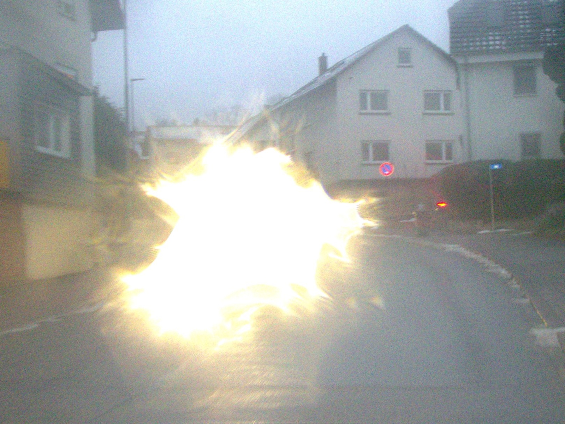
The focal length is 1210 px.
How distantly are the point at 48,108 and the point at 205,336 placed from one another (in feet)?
39.2

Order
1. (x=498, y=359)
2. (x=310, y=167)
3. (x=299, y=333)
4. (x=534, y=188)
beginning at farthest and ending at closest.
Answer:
(x=310, y=167)
(x=534, y=188)
(x=299, y=333)
(x=498, y=359)

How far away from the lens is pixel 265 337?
13071 mm

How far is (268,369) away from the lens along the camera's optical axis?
10.8 meters

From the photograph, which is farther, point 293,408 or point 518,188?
point 518,188

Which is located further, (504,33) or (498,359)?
(504,33)

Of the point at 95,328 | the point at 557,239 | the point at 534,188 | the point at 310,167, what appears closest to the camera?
the point at 95,328

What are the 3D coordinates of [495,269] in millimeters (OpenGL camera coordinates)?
(4192, -1117, -23808)

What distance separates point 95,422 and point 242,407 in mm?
1091

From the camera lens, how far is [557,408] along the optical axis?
858cm

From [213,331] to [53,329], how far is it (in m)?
2.16

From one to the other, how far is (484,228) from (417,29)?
1185 inches

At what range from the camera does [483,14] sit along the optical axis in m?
49.0

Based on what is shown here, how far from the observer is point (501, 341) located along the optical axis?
40.8ft

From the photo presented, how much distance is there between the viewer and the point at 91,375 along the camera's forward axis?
10.6 metres

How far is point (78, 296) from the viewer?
60.4 ft

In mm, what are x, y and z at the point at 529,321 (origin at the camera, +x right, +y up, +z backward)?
(2859, -1264, -14033)

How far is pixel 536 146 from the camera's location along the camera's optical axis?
47.3m

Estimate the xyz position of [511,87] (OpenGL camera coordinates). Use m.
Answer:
(8.98, 4.84, -47.48)

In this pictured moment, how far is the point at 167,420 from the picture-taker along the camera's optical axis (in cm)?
841

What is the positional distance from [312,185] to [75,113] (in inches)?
1757

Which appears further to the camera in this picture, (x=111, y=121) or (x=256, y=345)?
(x=111, y=121)

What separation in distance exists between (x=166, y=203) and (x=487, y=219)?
465 inches
